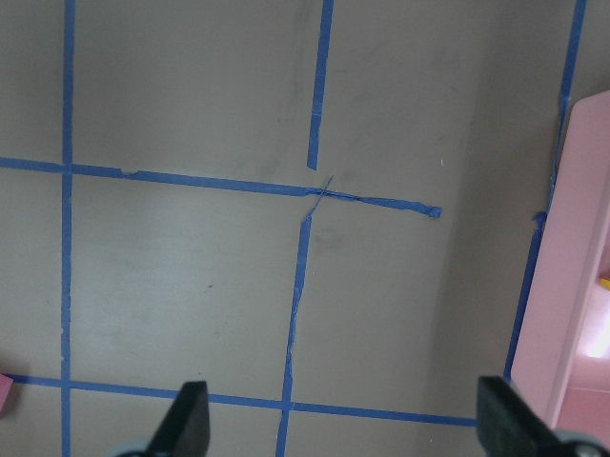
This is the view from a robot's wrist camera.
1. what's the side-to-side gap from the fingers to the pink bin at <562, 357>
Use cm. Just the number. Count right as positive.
20.5
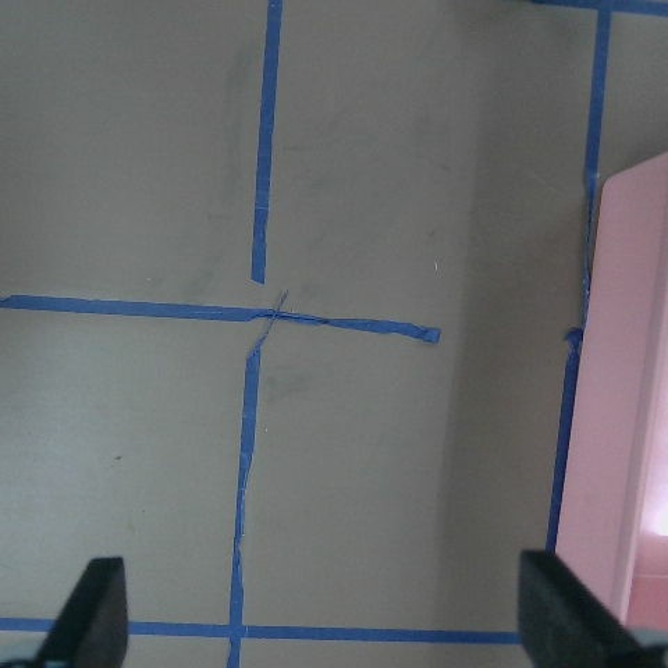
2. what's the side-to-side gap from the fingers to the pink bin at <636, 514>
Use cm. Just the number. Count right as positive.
20.4
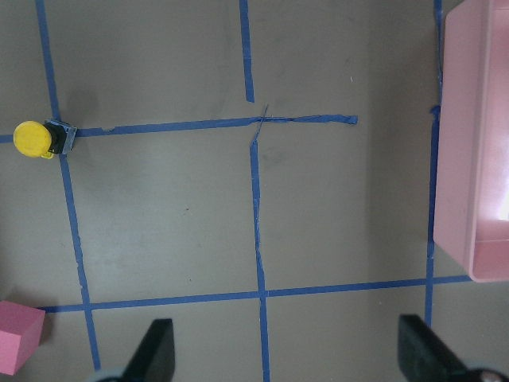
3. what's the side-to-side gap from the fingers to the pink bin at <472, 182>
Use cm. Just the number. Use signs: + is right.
21.8
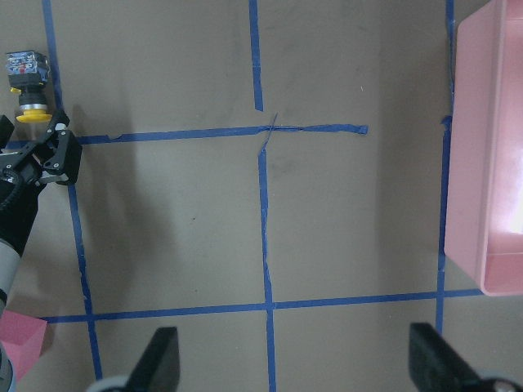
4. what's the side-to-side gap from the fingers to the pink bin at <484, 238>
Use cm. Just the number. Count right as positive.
22.0
